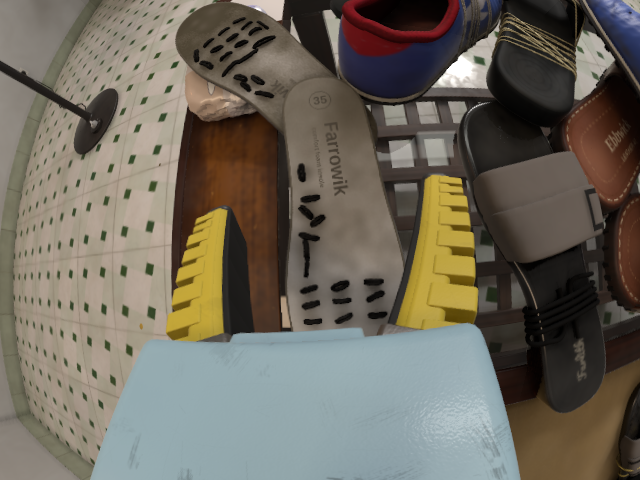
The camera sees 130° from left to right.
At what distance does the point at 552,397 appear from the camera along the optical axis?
0.11 m

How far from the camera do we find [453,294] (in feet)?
0.21

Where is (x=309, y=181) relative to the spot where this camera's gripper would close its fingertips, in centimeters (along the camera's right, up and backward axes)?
(-1.0, 2.5, -4.0)

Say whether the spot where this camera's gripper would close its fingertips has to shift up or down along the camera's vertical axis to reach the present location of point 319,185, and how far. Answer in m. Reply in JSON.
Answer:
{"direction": "up", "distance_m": 0.022}

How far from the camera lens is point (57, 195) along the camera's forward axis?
88.6 centimetres

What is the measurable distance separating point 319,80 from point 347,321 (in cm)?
16.5

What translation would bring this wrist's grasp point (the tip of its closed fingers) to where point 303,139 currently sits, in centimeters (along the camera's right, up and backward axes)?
(-1.4, 5.4, -4.0)

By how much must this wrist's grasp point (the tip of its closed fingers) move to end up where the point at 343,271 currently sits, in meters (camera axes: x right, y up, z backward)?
(0.011, -0.032, -0.034)

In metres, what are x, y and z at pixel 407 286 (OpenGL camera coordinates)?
(0.024, -0.013, -0.074)

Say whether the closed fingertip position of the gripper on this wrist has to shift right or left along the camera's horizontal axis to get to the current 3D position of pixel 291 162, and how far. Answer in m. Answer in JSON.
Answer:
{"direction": "left", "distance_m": 0.022}

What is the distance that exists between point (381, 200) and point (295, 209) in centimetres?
5.5

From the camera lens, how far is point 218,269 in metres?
0.10

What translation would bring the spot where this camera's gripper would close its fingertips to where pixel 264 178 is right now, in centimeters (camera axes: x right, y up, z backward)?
(-4.4, 3.2, -5.8)

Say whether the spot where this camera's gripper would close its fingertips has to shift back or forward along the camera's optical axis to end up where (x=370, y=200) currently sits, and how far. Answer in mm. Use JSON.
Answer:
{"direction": "forward", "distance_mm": 34}

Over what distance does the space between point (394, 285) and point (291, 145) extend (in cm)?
11.2

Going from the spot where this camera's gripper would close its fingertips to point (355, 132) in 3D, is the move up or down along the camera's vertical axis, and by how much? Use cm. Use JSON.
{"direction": "up", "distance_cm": 5.9}

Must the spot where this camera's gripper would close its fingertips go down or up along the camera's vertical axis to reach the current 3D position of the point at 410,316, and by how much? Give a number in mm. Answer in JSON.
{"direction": "down", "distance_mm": 31}

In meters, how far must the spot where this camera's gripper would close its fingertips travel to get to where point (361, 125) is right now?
0.08

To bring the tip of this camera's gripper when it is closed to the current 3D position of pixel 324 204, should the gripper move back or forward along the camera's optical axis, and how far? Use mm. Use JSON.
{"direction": "forward", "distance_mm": 39}

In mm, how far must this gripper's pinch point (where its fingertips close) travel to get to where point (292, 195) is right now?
49
